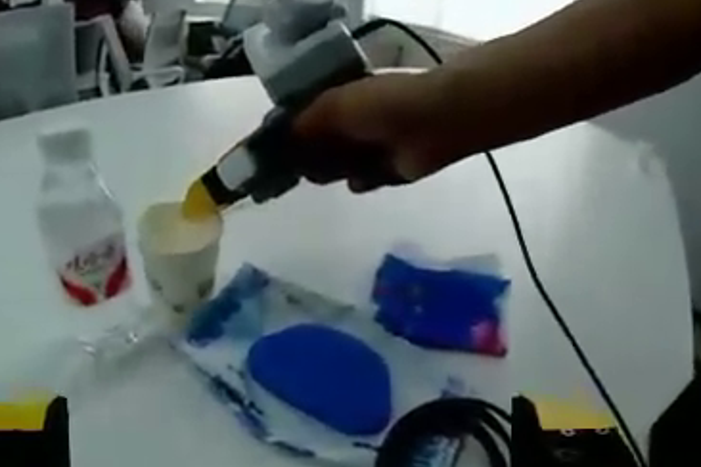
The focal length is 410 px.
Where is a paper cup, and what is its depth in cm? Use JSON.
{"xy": [180, 245], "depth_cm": 27.8}
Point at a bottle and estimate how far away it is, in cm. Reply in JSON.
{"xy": [79, 211], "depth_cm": 20.8}
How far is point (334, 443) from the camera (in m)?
0.23
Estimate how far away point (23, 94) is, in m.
0.80
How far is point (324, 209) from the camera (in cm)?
49.2
